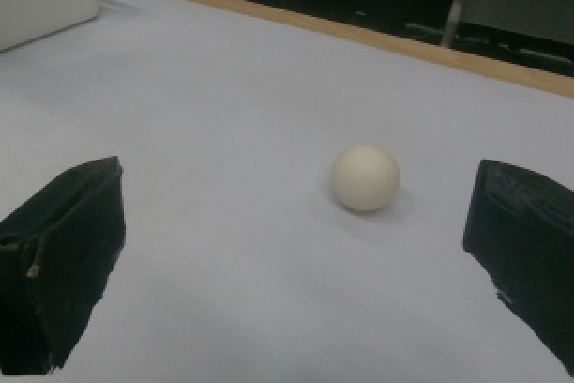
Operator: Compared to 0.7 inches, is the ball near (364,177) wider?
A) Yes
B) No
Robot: A)
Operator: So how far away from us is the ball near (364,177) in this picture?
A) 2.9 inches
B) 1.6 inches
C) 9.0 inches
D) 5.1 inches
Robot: C)
